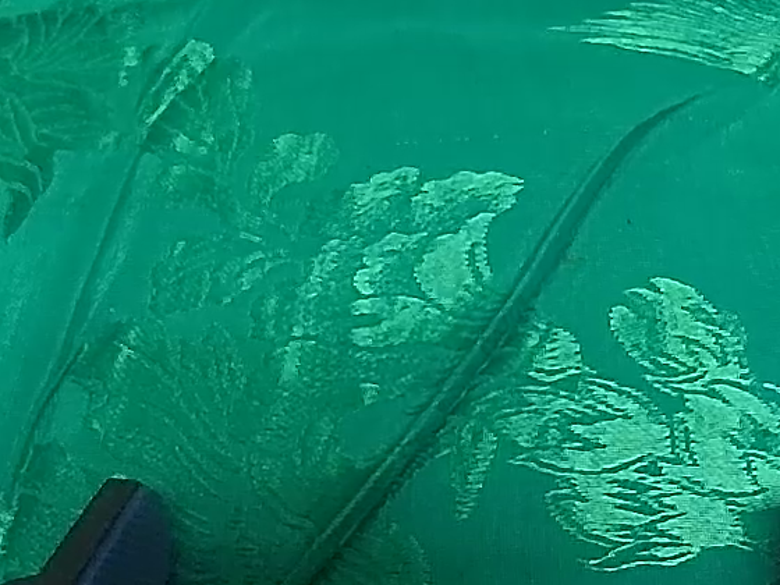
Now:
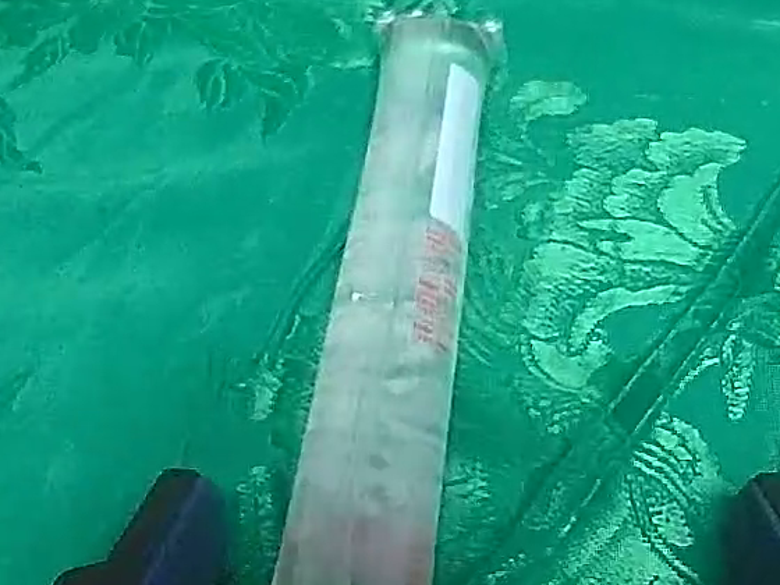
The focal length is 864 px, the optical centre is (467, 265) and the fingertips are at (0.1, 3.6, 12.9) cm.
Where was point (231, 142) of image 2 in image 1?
out of view
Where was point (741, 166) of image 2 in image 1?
[515, 213]
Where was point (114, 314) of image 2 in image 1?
out of view
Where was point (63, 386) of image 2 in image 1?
out of view
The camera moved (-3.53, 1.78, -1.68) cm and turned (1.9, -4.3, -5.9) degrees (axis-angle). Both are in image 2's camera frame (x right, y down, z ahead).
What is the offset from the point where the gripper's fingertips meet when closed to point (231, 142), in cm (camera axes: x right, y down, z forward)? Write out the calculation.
In image 1: out of view, so can't triangulate
Depth by eye ≈ 17.5 cm
Right of the camera ≈ -4.9 cm
Down from the camera ≈ -2.6 cm
From the fingertips = (right, down, depth) − fingertips = (-4.9, -2.6, 17.5) − (0.1, 3.6, 12.9) = (-5.0, -6.2, 4.6) cm
Would closing now pinch that exact spot? no
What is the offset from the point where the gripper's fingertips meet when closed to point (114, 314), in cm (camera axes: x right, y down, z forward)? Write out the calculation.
In image 1: out of view, so can't triangulate
Depth by eye ≈ 14.7 cm
Right of the camera ≈ -6.4 cm
Down from the camera ≈ 0.9 cm
From the fingertips = (right, down, depth) − fingertips = (-6.4, 0.9, 14.7) − (0.1, 3.6, 12.9) = (-6.5, -2.7, 1.8) cm
Would closing now pinch that exact spot? no
